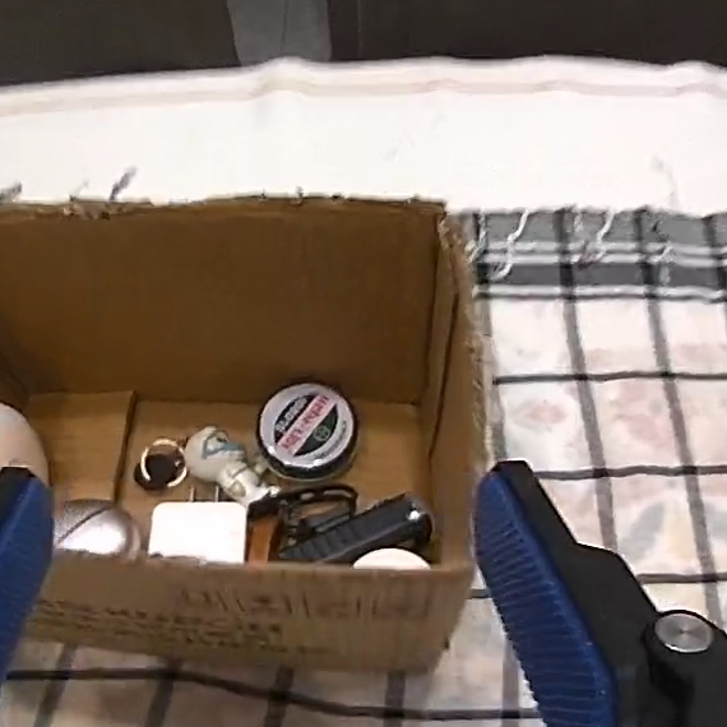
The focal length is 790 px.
If someone slid the cardboard box at 249,602 over to the round tin at 309,420, would it travel up or down in the frame?
Up
Would the round tin at 309,420 be too wide for fingers opened to 8.4 centimeters? (Y/N)
N
Does the cardboard box at 249,602 lie farther from the camera than the round tin at 309,420, or closer to it?
Closer
Picture the camera frozen in place: which way must the cardboard box at 249,602 move to reach the horizontal centre of the image?
Right
